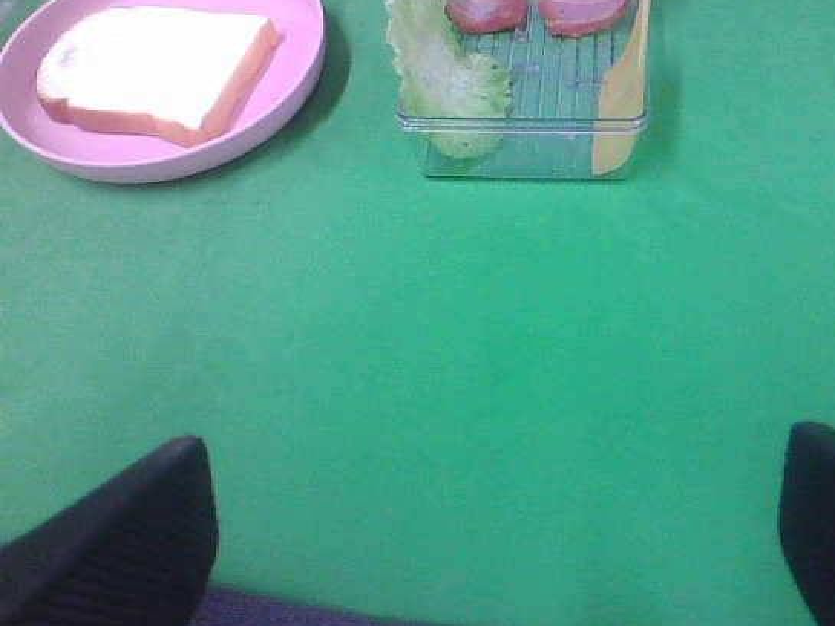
whats the distance to the bread slice from the gripper fingers
Options: 77.7 inches | 16.6 inches | 7.7 inches | 36.0 inches
-> 16.6 inches
